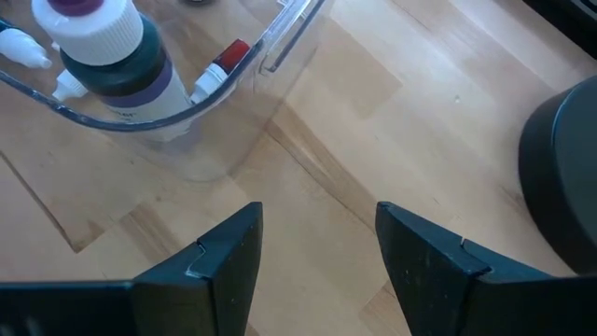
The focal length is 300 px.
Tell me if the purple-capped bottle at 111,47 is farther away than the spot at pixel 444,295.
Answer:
Yep.
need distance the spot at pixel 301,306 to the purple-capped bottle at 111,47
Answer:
~0.15 m.
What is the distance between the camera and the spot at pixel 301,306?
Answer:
~0.17 m.
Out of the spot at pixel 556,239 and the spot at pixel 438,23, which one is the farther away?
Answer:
The spot at pixel 438,23.
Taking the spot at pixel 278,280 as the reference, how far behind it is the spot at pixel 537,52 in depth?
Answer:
~0.06 m.
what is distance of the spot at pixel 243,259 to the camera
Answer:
~0.08 m.
